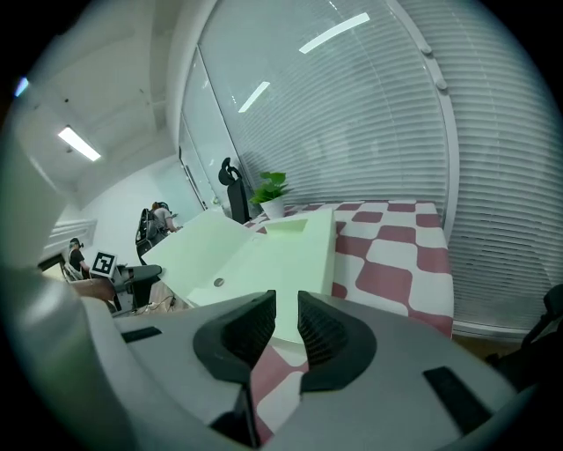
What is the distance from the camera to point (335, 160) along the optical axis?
48.0 centimetres

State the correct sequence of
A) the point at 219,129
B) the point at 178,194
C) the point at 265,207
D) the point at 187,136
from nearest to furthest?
the point at 265,207
the point at 219,129
the point at 187,136
the point at 178,194

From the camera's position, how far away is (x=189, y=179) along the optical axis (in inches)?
115.65

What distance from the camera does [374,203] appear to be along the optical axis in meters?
0.41

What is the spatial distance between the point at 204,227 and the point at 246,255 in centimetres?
20.4

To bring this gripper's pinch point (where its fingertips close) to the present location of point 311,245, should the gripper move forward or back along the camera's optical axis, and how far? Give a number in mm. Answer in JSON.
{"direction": "forward", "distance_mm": 128}

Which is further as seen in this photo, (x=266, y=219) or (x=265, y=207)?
(x=266, y=219)

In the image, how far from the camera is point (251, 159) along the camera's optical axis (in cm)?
84.3

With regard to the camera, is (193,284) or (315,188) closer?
(193,284)

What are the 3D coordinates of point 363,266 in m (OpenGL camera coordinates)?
(0.148, -0.075, -0.215)

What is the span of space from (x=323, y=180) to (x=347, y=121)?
258 mm

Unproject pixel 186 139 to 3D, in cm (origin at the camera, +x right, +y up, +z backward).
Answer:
(-155.7, 139.3, -166.8)

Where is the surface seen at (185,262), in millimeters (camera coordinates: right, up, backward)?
(-287, -109, -333)

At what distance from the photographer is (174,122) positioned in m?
1.72

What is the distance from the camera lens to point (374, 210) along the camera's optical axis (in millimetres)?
371

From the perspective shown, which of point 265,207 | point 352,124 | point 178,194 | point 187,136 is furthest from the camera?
point 178,194

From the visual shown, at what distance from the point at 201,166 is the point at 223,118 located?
1.13 metres

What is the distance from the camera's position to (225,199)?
5.282ft

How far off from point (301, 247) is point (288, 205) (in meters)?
0.55

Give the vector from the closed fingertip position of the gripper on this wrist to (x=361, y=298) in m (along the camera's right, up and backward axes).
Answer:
(0.124, -0.056, -0.061)

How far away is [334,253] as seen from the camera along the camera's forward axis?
10.57 inches

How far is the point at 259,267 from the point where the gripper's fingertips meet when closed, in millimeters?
213

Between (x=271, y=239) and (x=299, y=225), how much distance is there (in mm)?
110

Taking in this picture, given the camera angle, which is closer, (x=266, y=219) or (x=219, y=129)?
(x=266, y=219)

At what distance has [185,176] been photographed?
292.7cm

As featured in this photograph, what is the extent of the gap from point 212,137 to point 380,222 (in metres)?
1.45

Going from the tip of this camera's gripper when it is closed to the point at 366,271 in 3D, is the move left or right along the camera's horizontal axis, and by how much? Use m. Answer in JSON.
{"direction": "right", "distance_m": 0.153}
